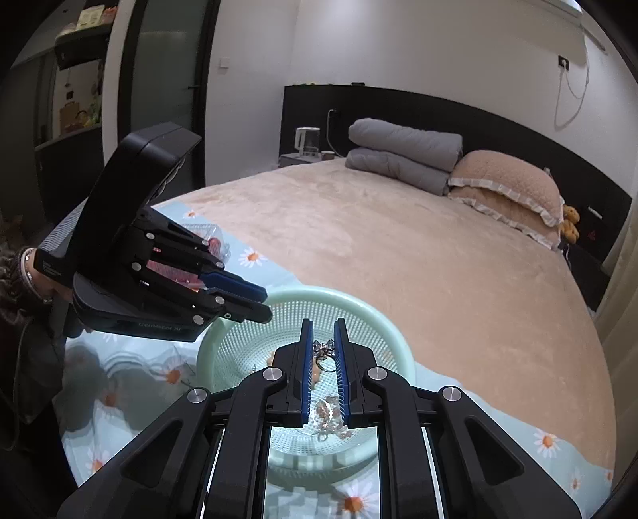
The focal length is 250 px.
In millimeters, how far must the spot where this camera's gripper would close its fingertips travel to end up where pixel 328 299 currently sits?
168

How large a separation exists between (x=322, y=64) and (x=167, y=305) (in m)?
2.330

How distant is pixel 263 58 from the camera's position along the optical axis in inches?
61.38

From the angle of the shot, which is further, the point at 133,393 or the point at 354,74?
the point at 354,74

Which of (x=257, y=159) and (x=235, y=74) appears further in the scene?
(x=257, y=159)

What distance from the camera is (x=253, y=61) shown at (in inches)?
59.78

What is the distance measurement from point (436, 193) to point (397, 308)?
994mm

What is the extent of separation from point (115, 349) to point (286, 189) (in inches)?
30.41

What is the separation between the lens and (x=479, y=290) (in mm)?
451

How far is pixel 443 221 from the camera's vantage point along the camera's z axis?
786 millimetres

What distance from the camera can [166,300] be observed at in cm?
12.6

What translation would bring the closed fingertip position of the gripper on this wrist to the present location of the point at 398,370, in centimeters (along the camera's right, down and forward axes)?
(8.0, 7.0, 9.5)

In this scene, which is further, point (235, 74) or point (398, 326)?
point (235, 74)

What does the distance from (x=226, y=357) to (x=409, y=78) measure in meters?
1.924

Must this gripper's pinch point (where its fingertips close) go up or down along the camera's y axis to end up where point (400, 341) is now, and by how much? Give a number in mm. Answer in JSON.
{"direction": "down", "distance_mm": 44}

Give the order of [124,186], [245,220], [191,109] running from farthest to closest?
1. [191,109]
2. [245,220]
3. [124,186]

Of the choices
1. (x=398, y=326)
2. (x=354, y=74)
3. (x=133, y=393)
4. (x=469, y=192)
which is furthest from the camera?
(x=354, y=74)

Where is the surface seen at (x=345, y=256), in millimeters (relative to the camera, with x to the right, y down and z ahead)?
(56, -18, 502)

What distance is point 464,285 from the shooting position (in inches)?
18.23

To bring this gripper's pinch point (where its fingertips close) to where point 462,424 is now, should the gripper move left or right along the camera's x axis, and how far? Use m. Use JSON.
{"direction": "right", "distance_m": 0.039}

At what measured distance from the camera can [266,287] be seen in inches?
15.28

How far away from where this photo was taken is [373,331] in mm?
274

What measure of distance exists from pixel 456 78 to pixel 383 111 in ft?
2.033

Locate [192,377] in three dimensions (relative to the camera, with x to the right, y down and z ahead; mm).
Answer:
(-154, 137, 251)

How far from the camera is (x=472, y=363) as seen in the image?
0.966 feet

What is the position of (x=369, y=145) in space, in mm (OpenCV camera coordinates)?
(290, -685, 1264)

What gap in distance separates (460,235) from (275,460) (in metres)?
0.792
